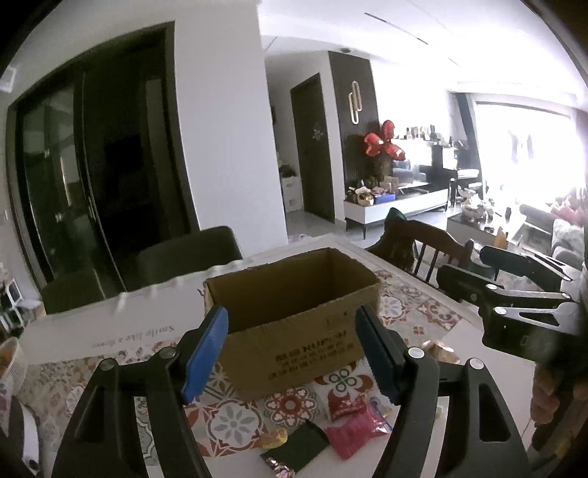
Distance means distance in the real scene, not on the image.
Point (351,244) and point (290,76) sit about 343.6 centimetres from each other.
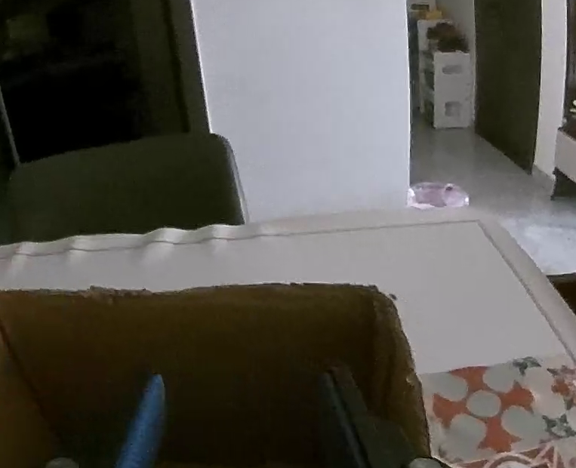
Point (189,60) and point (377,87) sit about 54.1 centimetres from each other.
